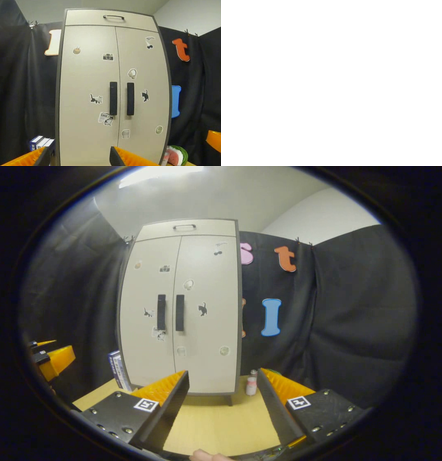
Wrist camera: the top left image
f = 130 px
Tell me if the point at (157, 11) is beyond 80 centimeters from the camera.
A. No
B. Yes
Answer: B.
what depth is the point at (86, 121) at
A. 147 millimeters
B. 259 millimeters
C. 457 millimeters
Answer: C.
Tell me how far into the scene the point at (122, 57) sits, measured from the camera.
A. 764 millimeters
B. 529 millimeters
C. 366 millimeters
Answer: B.
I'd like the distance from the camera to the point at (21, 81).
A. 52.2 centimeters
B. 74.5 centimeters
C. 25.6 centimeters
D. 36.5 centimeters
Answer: B.
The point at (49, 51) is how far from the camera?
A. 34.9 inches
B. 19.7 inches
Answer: A.
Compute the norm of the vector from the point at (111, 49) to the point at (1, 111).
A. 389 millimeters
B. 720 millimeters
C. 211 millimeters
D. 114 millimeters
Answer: B.
